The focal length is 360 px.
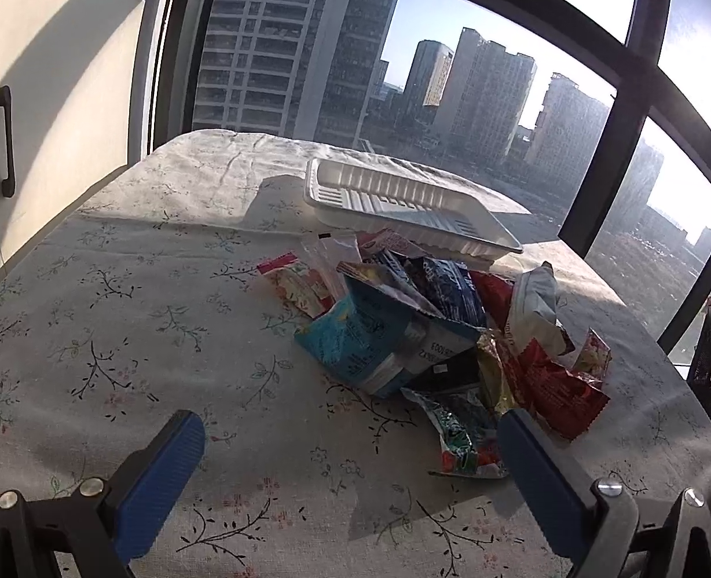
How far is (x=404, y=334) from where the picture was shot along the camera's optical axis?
0.187m

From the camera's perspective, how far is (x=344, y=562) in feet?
0.394

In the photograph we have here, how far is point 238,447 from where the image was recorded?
0.155 m

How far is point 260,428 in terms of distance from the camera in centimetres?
16.9

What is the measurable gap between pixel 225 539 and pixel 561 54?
3.548 feet

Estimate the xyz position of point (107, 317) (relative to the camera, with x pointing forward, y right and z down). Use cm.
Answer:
(19.7, -16.6, 1.6)

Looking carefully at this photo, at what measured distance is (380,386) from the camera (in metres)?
0.196

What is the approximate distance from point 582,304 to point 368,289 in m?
0.376

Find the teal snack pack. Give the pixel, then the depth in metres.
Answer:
(349, 340), 0.197 metres

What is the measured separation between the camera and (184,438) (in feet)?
0.287

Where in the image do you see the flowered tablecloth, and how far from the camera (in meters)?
(89,325), 0.186 meters

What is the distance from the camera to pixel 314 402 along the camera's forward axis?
19.2 centimetres

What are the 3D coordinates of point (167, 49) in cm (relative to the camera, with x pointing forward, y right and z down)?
(51.4, -36.6, -48.3)

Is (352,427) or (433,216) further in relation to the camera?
(433,216)

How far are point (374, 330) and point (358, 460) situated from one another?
2.76 inches

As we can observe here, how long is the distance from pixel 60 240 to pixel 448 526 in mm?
378

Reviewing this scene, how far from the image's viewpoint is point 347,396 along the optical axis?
20.2 centimetres

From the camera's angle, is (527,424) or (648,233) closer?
(527,424)
